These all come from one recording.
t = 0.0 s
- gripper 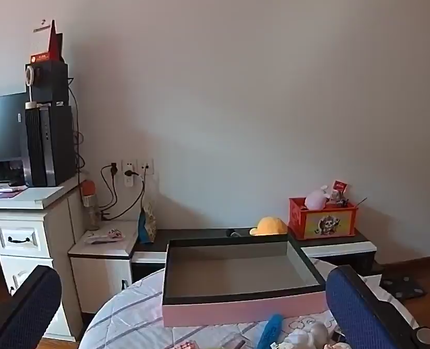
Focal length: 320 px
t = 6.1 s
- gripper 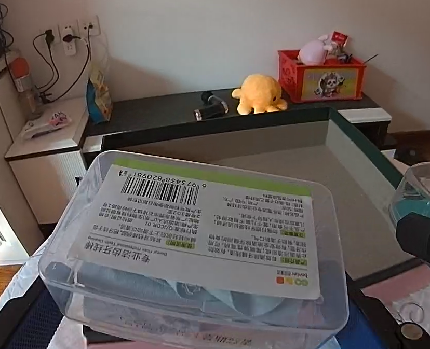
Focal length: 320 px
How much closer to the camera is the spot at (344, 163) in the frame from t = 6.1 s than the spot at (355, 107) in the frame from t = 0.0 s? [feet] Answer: 4.2
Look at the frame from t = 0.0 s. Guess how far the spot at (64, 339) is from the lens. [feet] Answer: 4.1
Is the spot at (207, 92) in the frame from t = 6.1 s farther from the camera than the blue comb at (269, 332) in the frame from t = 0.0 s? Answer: Yes.
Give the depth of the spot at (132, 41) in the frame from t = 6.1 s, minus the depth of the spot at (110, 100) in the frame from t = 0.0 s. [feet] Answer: -1.3
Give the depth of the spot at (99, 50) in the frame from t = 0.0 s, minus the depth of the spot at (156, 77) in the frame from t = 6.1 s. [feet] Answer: 0.8
